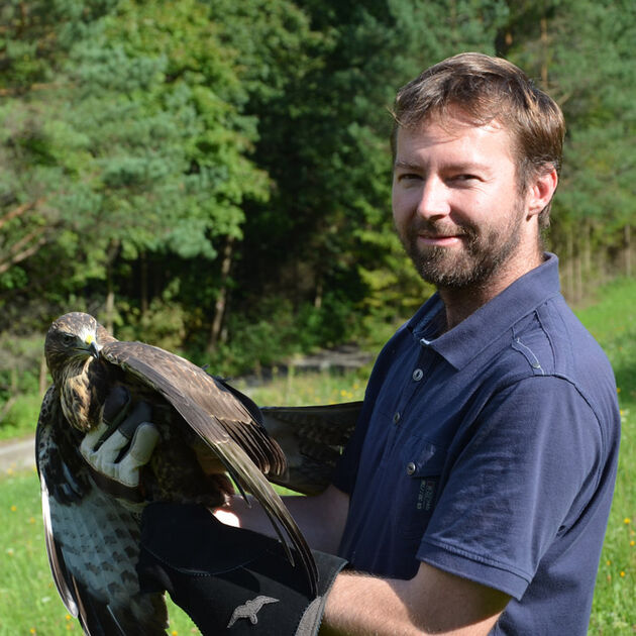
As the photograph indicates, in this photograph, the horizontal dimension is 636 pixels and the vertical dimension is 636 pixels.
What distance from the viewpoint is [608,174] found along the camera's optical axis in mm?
20328

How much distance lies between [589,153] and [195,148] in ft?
32.4

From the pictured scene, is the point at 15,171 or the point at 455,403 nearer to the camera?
the point at 455,403

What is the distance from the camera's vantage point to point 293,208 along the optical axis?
26094 millimetres

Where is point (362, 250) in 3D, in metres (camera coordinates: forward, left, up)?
(22.44, -1.26, 1.89)

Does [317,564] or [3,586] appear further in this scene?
[3,586]

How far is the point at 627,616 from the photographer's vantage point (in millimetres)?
3061

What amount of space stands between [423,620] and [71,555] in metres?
1.38

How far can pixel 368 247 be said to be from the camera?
22.5m

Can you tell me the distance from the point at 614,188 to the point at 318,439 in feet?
64.6

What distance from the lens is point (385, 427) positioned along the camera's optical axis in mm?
1817

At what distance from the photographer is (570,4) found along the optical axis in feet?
60.4

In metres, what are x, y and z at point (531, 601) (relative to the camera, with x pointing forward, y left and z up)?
(1.48, -0.40, -0.53)

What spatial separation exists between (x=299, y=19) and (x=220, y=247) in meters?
7.28

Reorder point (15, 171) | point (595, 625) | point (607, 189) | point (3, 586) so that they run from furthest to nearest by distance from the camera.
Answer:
point (607, 189), point (15, 171), point (3, 586), point (595, 625)

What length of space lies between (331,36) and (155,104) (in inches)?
231

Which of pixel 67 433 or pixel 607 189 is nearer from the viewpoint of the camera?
pixel 67 433

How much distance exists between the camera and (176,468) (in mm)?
2320

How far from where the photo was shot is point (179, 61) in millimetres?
20578

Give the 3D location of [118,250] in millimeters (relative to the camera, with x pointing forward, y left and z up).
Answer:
(21703, 5419, 1825)

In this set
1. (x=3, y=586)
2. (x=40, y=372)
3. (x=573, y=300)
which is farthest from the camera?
(x=573, y=300)

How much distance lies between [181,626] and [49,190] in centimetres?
1192

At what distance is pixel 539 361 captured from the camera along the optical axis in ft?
4.66
